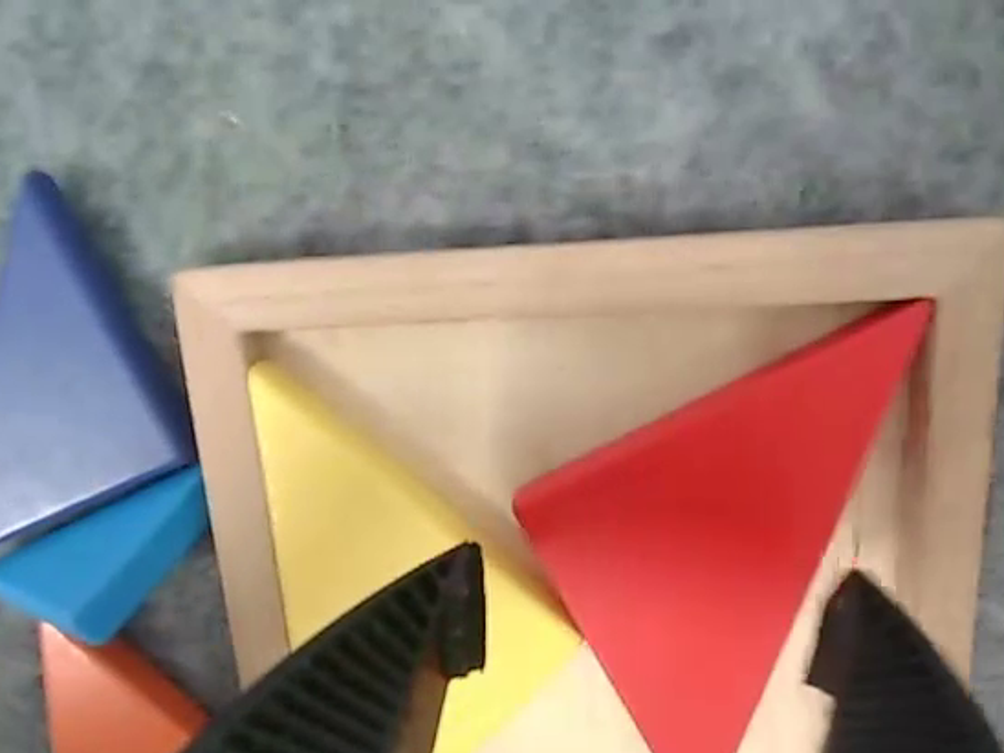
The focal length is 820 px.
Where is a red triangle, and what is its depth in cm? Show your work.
Position in the image: (678, 539)
Edge pixels: (580, 459), (816, 565)
Span in the image = √((816 - 580)² + (565 - 459)²) = 259 px
True span ≈ 4.0 cm
Distance = focal length × true span / span in the image = 820 × 4.0 / 259 = 12.7 cm
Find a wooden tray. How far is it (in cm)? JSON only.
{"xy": [490, 365], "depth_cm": 13.0}
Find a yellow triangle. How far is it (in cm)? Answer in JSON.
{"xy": [356, 521], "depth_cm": 13.2}
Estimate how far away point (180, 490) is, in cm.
13.4
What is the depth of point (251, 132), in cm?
12.4
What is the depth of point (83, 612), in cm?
12.3
